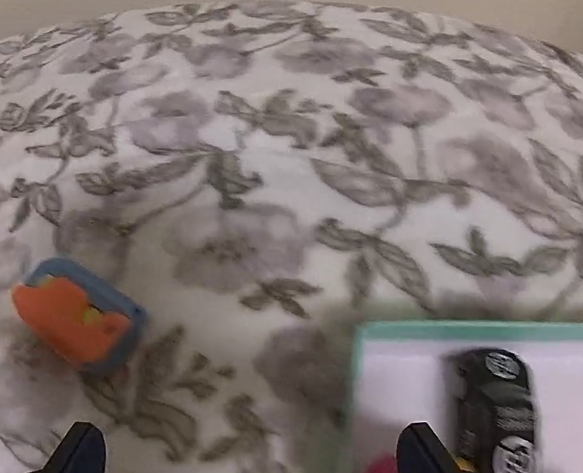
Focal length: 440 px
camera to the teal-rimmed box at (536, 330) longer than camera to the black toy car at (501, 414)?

yes

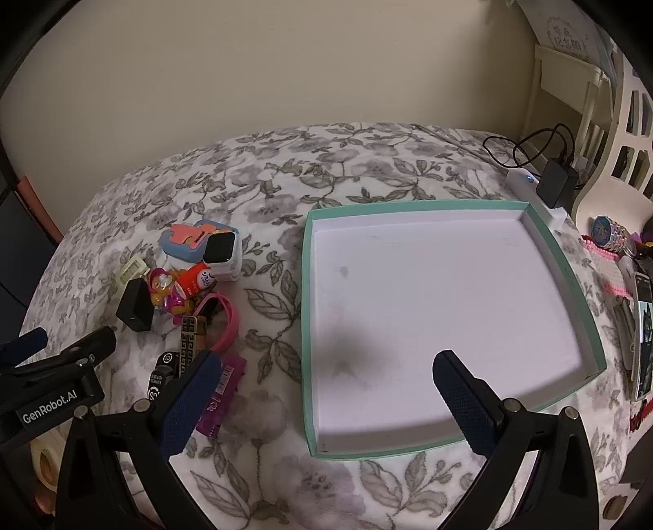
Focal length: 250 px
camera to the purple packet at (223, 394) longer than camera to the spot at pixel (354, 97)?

no

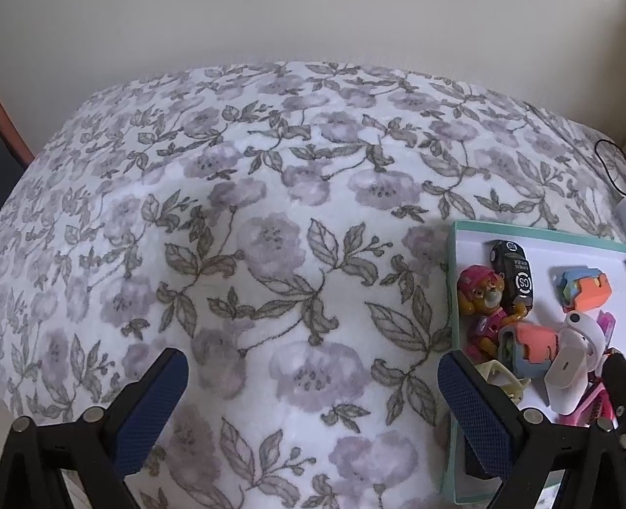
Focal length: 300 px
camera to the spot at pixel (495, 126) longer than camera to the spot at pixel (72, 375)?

yes

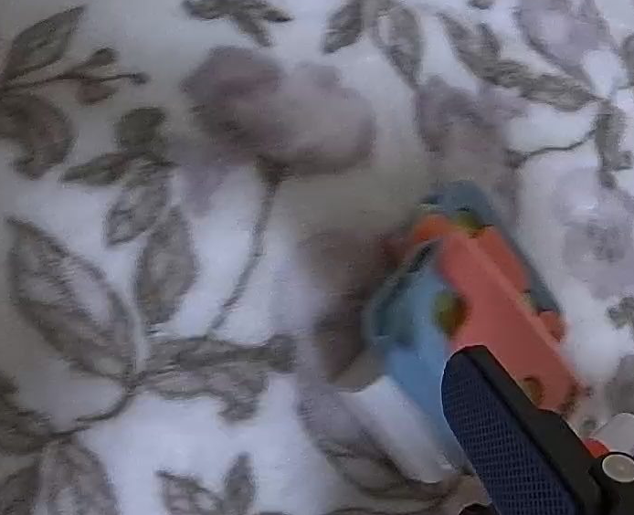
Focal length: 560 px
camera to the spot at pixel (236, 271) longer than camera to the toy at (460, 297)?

yes

